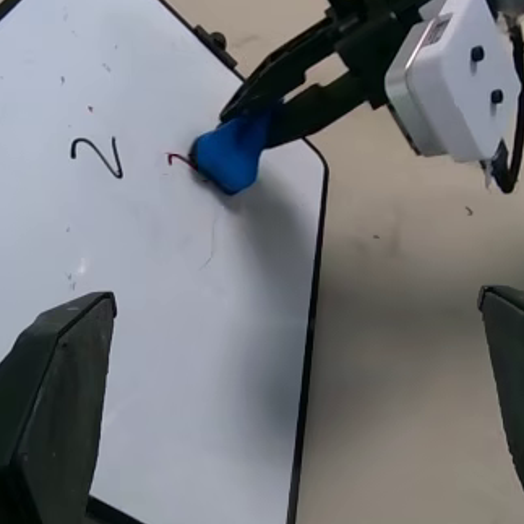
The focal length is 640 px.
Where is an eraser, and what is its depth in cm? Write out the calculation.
Pixel: (232, 153)
Endpoints: (204, 133), (261, 152)
Apparent size = sqrt((261 - 204)**2 + (152 - 133)**2) = 60 px
Physical size ~ 3.0 cm
Depth = focal length * physical size / apparent size = 640 * 3.0 / 60 = 32.0 cm
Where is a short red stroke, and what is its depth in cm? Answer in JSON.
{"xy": [185, 159], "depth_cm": 30.9}
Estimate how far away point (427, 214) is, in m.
0.395
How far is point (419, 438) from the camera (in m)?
0.283
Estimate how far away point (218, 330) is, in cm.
27.2
